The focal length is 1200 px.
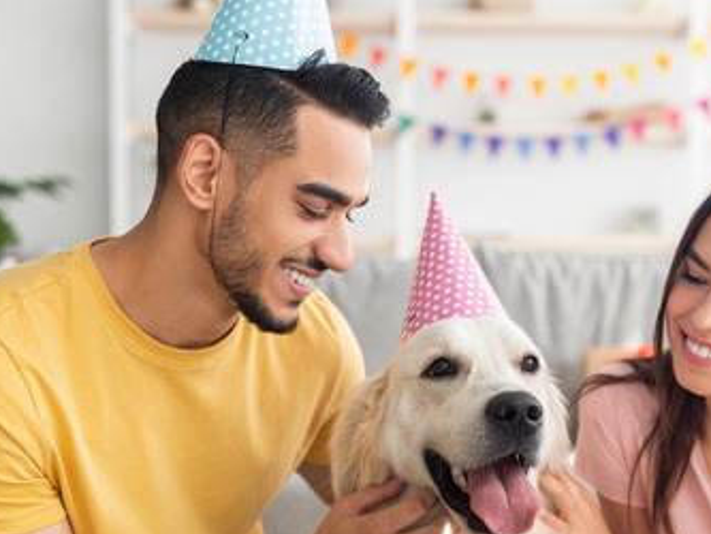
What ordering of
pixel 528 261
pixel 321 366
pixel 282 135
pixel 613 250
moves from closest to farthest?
pixel 282 135 < pixel 321 366 < pixel 528 261 < pixel 613 250

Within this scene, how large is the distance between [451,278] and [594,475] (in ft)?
1.24

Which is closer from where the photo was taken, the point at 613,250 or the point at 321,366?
the point at 321,366

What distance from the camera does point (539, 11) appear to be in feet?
22.1

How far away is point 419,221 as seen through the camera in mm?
6567

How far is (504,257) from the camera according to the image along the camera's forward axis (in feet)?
12.4

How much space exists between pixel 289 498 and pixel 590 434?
123 centimetres

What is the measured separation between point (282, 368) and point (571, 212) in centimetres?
504

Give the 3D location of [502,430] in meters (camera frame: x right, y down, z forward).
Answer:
(0.20, 0.22, 1.63)

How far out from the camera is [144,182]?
6705 mm

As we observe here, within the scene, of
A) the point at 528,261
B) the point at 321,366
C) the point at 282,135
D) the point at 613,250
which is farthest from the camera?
the point at 613,250

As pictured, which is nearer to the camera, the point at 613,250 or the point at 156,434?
the point at 156,434

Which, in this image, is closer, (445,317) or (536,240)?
(445,317)

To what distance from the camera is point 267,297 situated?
1.62 meters

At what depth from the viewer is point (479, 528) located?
159cm

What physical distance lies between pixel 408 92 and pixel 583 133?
961 millimetres

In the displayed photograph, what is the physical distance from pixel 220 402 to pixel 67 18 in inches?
216

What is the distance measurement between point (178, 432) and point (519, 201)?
5208mm

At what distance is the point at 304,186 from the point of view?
62.3 inches

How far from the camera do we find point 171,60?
22.4ft

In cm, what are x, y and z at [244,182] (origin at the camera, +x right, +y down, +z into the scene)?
(-15, -11, 163)

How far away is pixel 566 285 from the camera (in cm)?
371

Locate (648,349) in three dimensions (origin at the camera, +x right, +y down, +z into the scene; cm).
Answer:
(70, 20, 282)
